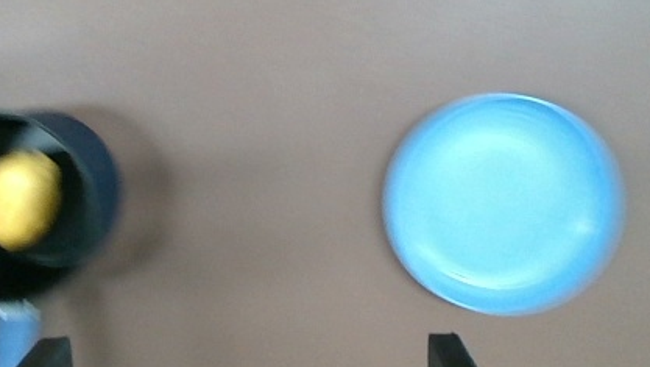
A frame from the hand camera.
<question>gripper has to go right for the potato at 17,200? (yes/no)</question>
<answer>No.</answer>
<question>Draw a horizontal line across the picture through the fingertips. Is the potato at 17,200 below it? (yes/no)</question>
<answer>No.</answer>
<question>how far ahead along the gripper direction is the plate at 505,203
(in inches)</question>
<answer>~14.8 inches.</answer>
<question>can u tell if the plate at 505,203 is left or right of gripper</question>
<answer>Right.</answer>
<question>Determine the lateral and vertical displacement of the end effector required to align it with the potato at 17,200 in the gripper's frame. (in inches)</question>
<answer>9.2 inches left; 2.1 inches down.</answer>
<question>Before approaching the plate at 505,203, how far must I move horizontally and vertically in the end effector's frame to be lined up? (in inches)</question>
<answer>8.3 inches right; 2.2 inches down.</answer>
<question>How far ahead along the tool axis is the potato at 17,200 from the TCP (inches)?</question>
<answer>~14.9 inches.</answer>
